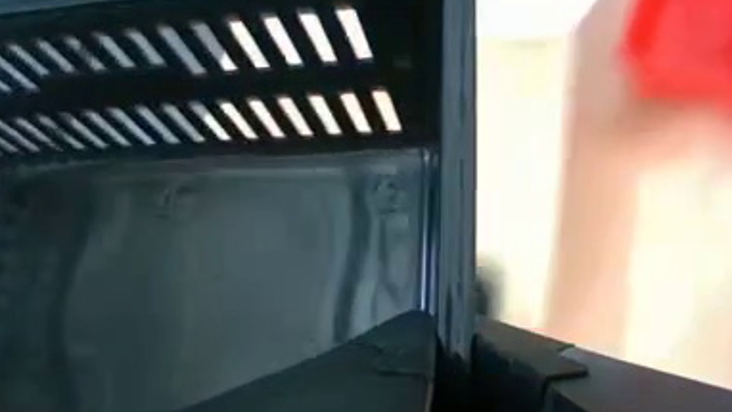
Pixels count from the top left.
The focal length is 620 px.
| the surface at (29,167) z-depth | 24 cm |
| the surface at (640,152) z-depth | 46 cm |
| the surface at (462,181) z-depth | 10 cm |
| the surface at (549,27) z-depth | 54 cm |
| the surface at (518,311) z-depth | 44 cm |
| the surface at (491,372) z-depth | 8 cm |
